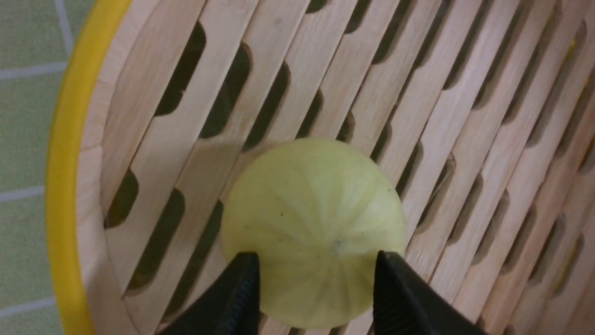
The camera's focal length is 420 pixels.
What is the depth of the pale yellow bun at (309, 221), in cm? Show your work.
Real span: about 5.5 cm
Endpoints: (264, 153), (367, 310)
Span in the image = sqrt((367 - 264)^2 + (310 - 153)^2) = 188 px
Depth = focal length * real span / span in the image = 420 * 5.5 / 188 = 12.3 cm
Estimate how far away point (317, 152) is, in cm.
12.6
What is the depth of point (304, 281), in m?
0.116
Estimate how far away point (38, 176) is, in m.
0.142
